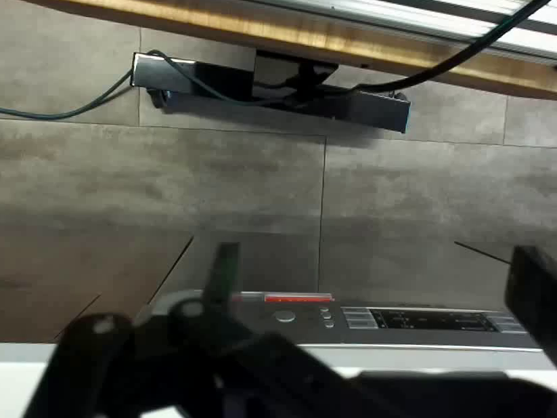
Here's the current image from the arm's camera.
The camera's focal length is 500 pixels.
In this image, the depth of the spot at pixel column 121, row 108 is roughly 38.9 inches.
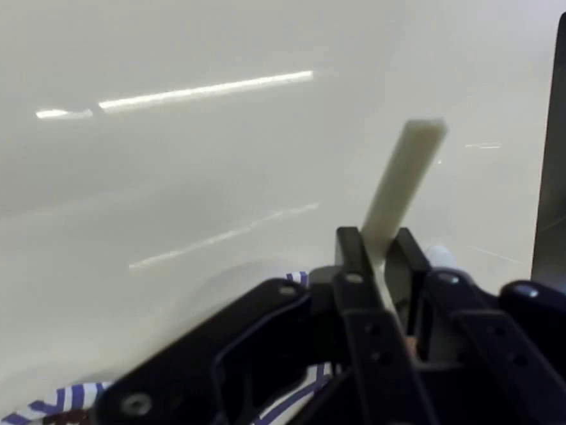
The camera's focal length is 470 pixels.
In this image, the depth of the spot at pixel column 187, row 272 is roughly 12.2 inches.
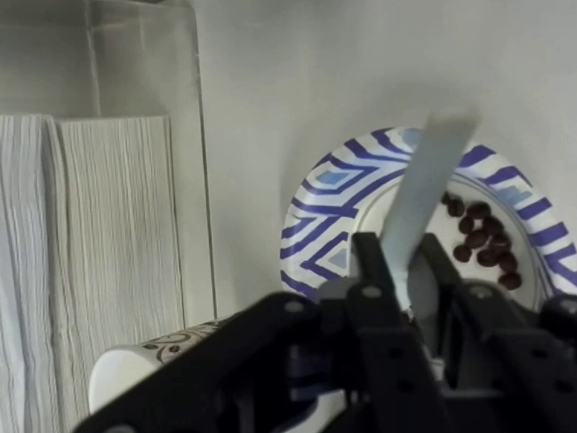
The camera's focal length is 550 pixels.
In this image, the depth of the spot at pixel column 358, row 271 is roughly 5.8 inches.
